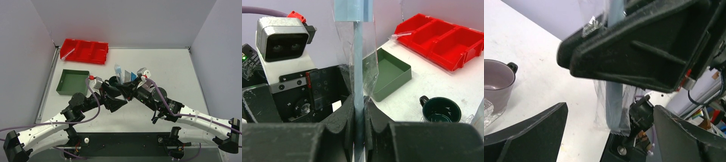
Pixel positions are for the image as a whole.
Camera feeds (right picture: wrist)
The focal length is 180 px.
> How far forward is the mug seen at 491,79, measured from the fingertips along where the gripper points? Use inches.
7.3
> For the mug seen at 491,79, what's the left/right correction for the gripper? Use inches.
left by 11.4
